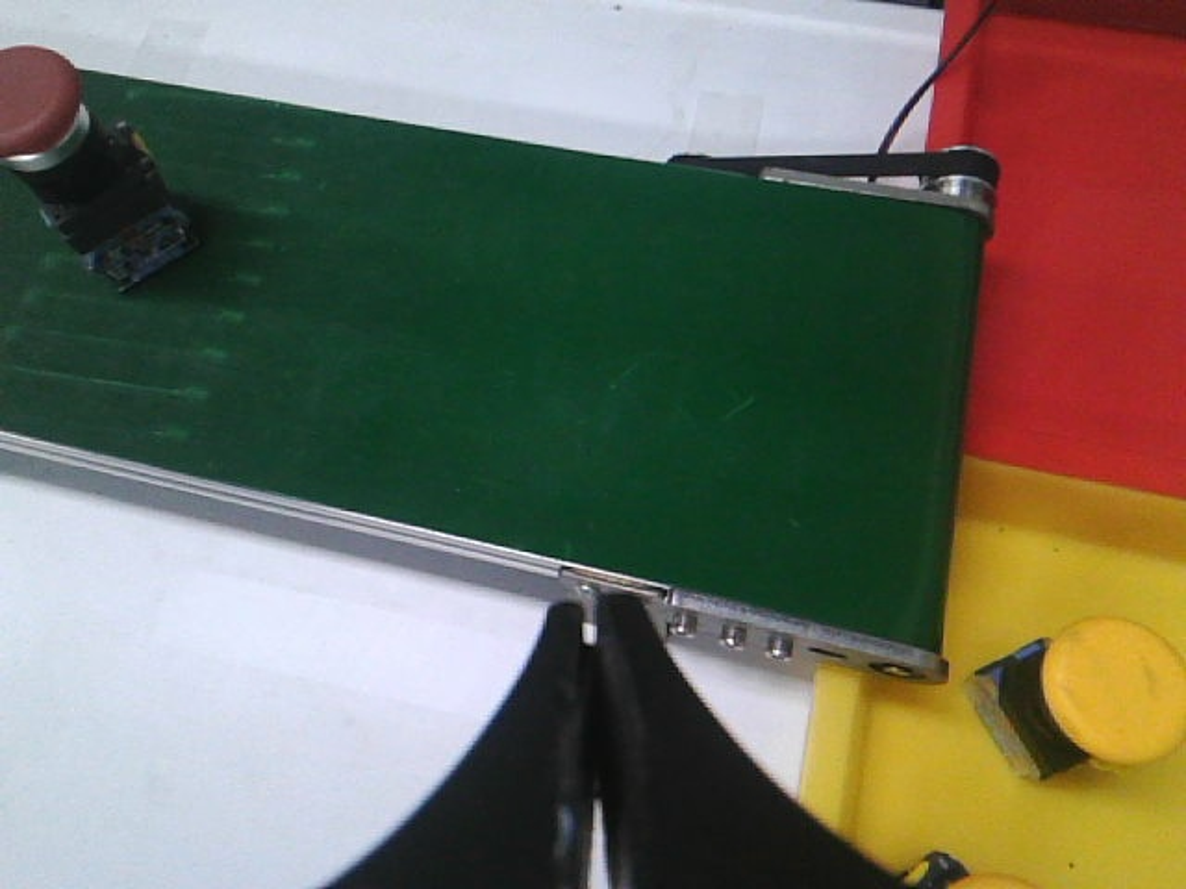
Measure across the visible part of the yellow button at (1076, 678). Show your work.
Actual span ≈ 3.5 cm
Opposite edges: (1069, 629), (1090, 763)
Span in the image = √((1090 − 1069)² + (763 − 629)²) = 136 px
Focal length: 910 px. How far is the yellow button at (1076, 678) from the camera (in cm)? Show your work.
Distance from the camera = focal length × actual span ÷ span in the image = 910 × 3.5 ÷ 136 = 23.4 cm
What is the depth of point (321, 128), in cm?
34.0
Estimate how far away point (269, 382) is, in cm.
30.2
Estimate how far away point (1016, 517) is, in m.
0.33
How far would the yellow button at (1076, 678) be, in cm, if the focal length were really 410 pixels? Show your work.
Distance from the camera = focal length × actual span ÷ span in the image = 410 × 3.5 ÷ 136 = 10.6 cm
